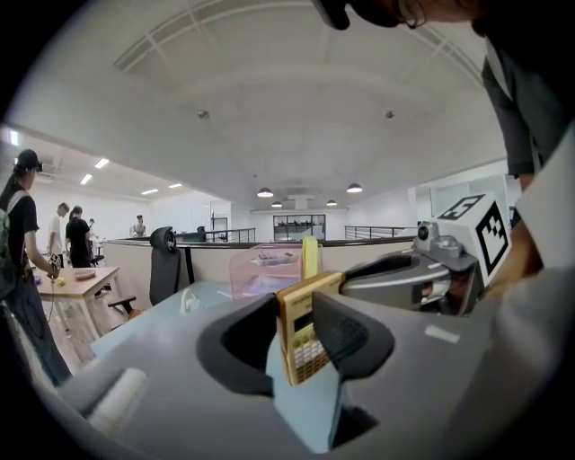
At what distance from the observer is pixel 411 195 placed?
10.388 ft

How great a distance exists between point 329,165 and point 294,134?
5.908ft

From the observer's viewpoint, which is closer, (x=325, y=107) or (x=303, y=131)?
(x=325, y=107)

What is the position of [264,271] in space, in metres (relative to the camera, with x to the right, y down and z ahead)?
(-0.084, 0.153, 0.450)

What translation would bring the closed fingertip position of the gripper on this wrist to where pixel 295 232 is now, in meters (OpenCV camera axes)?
(0.304, 0.183, 6.664)

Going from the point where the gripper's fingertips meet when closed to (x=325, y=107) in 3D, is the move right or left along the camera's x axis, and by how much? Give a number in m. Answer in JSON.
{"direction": "right", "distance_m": 0.715}

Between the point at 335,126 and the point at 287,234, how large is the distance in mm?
5069

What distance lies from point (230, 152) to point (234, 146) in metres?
0.277

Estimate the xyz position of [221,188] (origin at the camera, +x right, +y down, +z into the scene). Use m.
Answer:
(-2.112, -1.235, 3.905)

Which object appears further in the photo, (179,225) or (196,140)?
(179,225)

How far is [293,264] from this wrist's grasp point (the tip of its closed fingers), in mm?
373

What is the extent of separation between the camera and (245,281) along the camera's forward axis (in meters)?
0.435

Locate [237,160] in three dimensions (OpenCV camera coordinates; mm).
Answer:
(-1570, -2063, 3762)

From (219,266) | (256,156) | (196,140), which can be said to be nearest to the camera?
(219,266)

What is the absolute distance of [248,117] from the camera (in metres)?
2.294

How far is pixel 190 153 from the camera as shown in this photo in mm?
2403

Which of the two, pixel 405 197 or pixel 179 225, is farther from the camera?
pixel 179 225

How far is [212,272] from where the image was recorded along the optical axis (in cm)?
87.0

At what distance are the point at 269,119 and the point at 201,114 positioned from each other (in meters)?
1.428

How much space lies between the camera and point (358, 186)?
396.3 centimetres

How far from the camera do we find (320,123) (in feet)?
8.314

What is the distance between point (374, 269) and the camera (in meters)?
0.154

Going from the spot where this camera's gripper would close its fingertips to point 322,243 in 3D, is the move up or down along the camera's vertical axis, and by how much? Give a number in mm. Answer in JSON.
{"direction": "down", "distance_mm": 51}

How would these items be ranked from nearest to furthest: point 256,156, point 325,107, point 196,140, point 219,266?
point 219,266 < point 325,107 < point 196,140 < point 256,156

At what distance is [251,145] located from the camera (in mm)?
3167

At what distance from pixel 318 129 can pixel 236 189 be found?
3414 mm

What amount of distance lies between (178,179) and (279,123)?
2526mm
